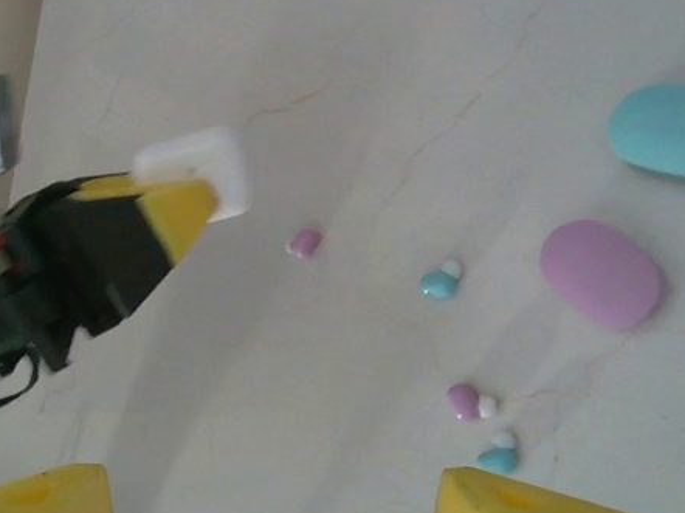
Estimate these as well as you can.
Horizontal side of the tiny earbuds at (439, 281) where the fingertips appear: left
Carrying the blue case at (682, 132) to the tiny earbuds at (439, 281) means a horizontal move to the left in the frame.
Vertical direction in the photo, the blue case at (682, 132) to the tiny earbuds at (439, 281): down.
